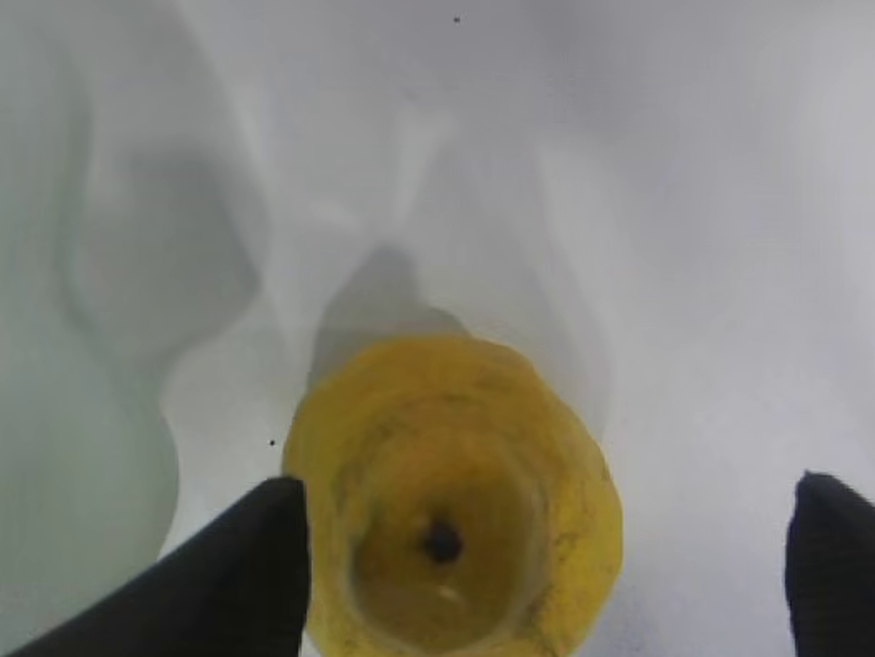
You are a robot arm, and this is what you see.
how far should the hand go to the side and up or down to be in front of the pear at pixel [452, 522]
Left by 14 mm; up by 4 mm
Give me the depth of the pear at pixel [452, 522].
Around 117 mm
